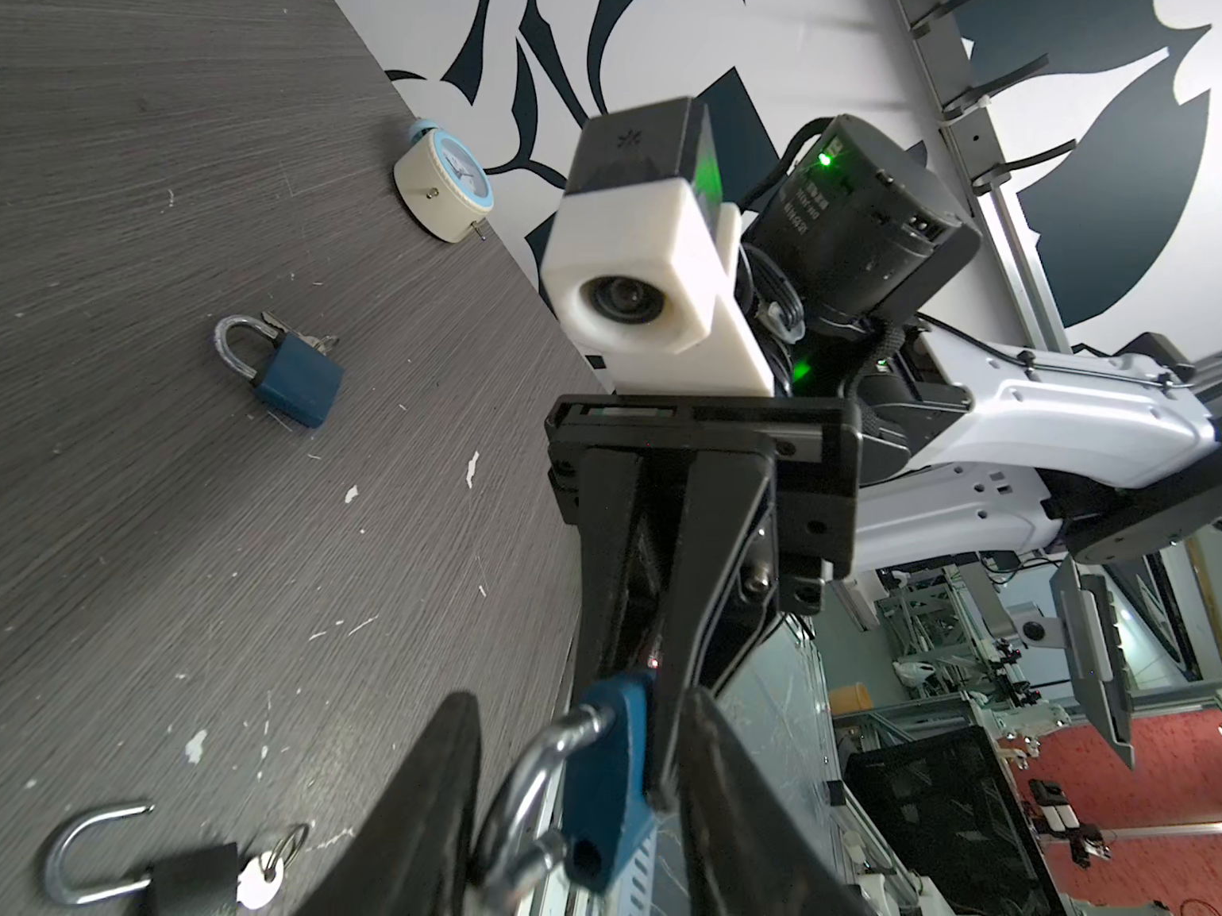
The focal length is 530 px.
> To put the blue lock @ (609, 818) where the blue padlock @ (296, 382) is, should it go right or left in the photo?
left
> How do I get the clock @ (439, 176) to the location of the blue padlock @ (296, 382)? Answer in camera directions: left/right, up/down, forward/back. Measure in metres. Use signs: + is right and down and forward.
[-0.044, 0.179, -0.158]
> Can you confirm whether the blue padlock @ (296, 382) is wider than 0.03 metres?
yes
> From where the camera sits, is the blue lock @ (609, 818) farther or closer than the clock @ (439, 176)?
closer
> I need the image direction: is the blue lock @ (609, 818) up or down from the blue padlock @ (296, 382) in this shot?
down
